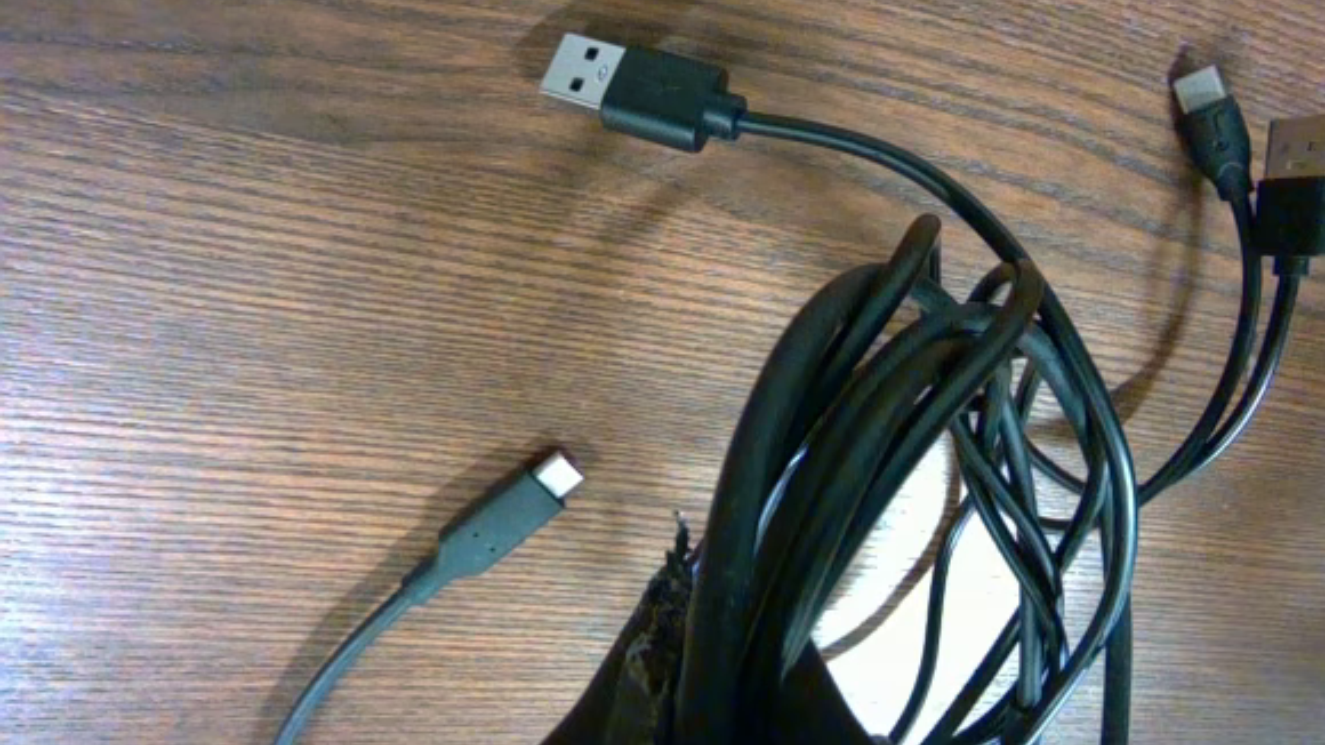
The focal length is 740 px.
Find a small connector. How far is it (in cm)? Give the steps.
Location: (663, 101)
Edges: (549, 70), (738, 117)
Apparent size = √((738 - 549)² + (117 - 70)²) = 195 px
Physical size ≈ 3.4 cm
Depth = focal length × physical size / apparent size = 740 × 3.4 / 195 = 12.9 cm
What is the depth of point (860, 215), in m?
0.152
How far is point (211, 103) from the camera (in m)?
0.122
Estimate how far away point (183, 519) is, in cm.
13.9
